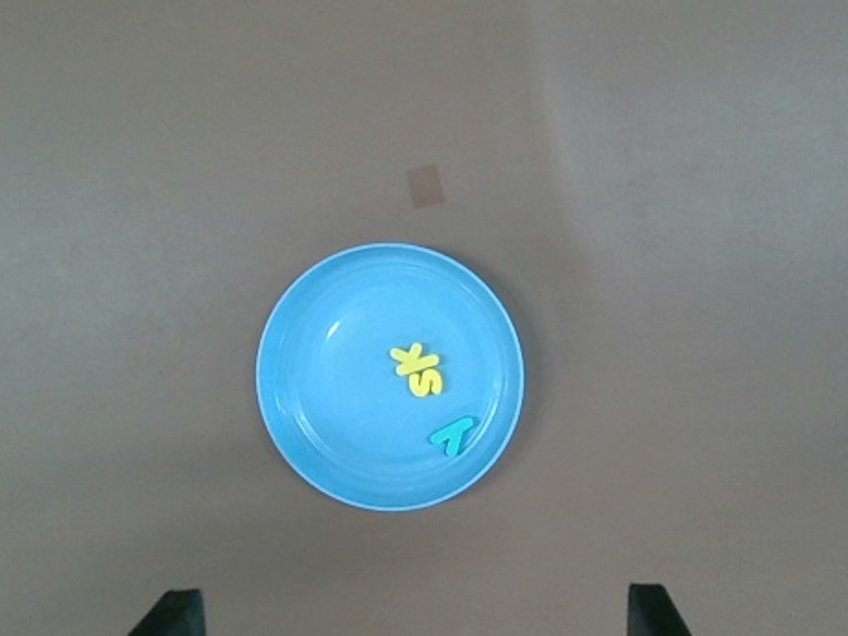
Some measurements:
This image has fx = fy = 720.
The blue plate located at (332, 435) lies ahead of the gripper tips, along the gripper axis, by 38.2 centimetres.
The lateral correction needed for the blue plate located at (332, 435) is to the left.
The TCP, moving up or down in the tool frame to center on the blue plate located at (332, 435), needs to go 5.2 centimetres down.
